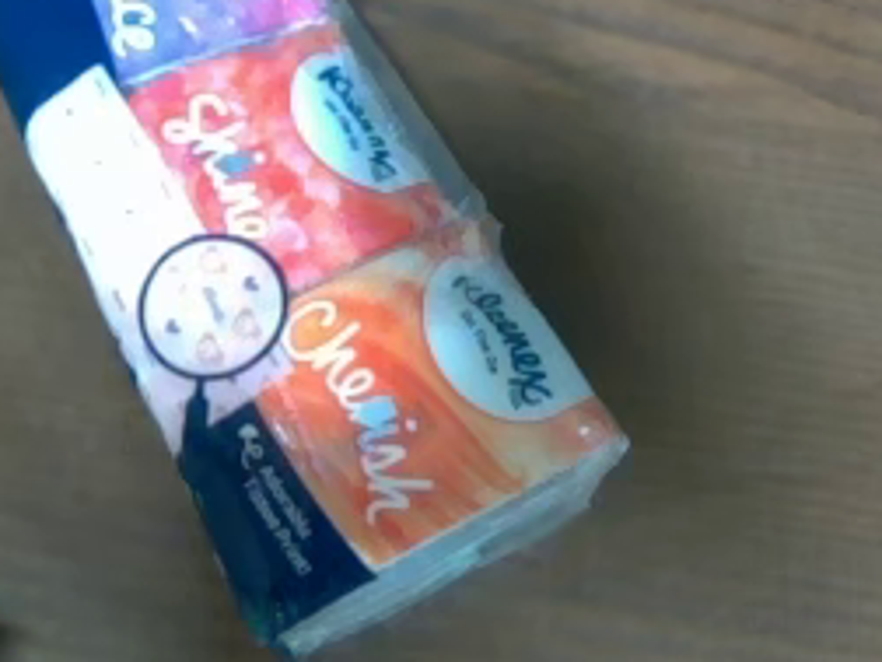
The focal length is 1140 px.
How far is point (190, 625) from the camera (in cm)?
23.9
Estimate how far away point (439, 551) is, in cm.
20.4
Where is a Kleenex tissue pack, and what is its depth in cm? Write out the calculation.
Location: (225, 229)
Edges: (38, 171), (358, 20)
Size in the image = sqrt((358 - 38)^2 + (171 - 20)^2) = 354 px
Real size: about 7.1 cm
Distance = focal length * real size / size in the image = 1140 * 7.1 / 354 = 22.9 cm
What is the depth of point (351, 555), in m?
0.196
